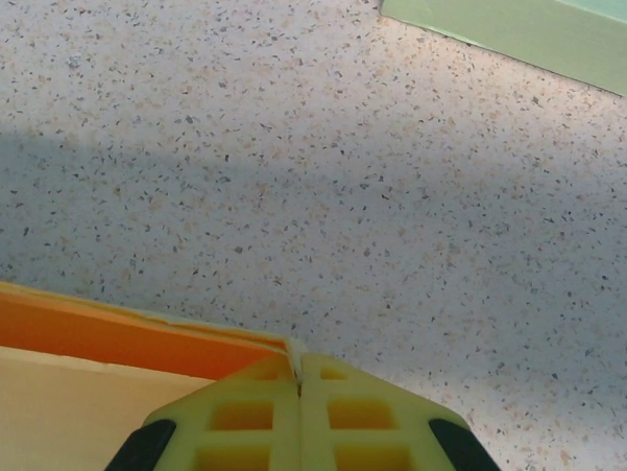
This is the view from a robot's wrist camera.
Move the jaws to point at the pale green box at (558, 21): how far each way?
Right by 12.8 centimeters / up by 7.4 centimeters
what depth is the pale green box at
19.9 centimeters
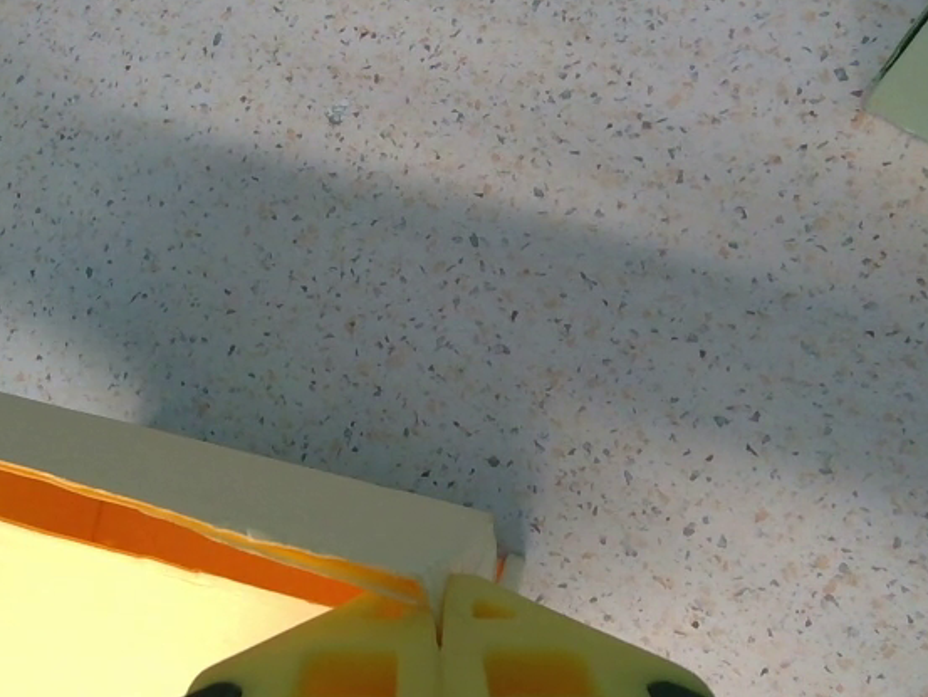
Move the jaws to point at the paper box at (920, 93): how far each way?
Right by 13.4 centimeters / up by 6.1 centimeters
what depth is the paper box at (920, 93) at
18.1 centimeters
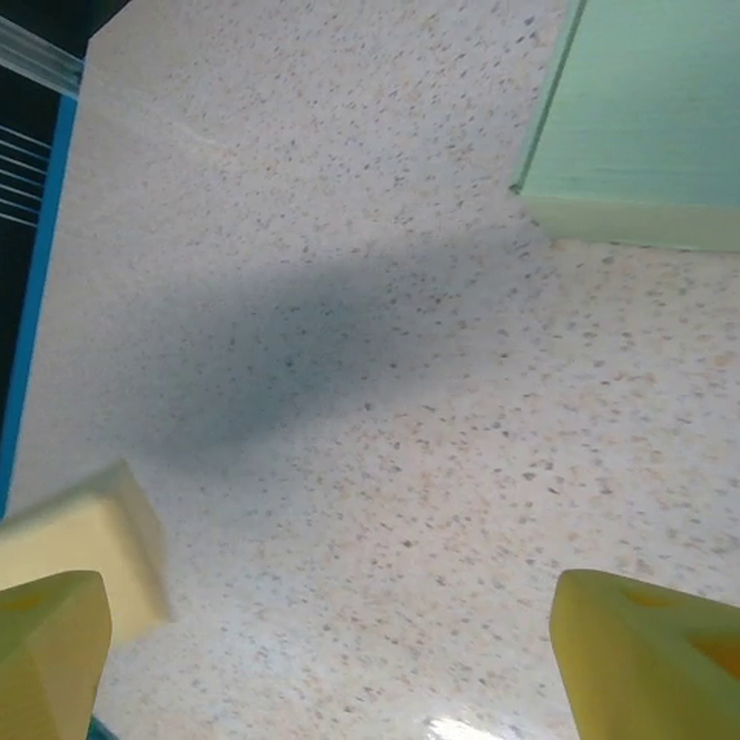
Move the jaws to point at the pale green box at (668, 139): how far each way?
Right by 11.3 centimeters / up by 5.5 centimeters
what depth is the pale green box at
19.8 centimeters
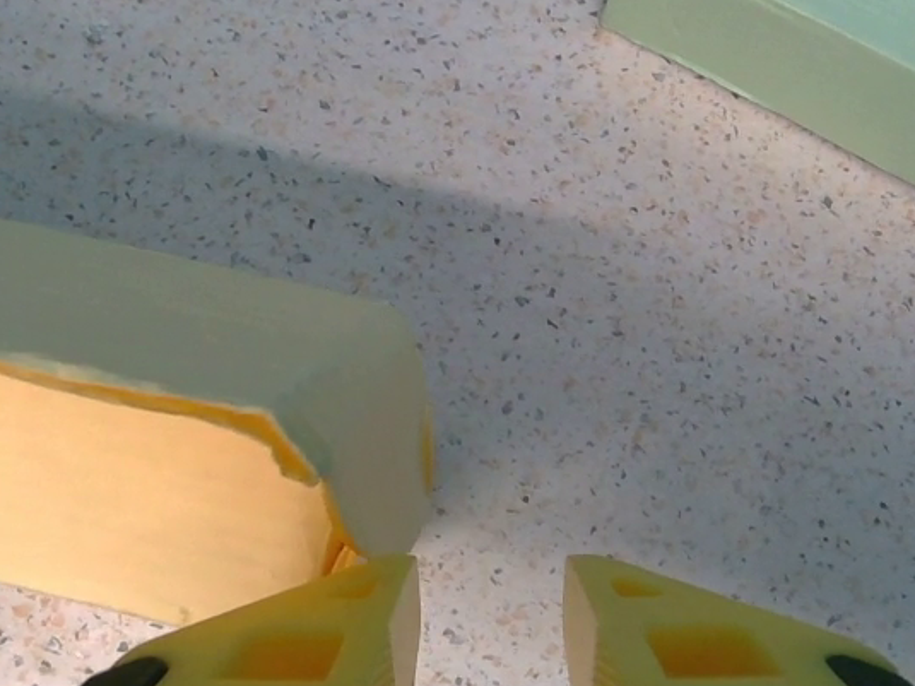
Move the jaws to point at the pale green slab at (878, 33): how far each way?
Right by 11.4 centimeters / up by 6.7 centimeters
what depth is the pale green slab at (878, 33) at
19.2 centimeters
